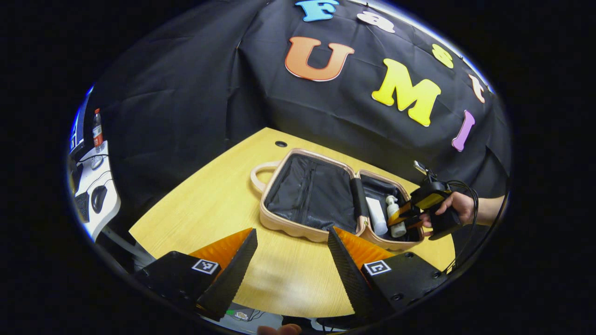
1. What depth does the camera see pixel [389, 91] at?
19.1 inches
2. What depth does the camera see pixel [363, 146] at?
26.3 inches
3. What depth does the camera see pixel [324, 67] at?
20.1 inches
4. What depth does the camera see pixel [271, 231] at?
11.0 inches
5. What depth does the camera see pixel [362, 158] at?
27.9 inches
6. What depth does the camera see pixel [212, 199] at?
11.6 inches
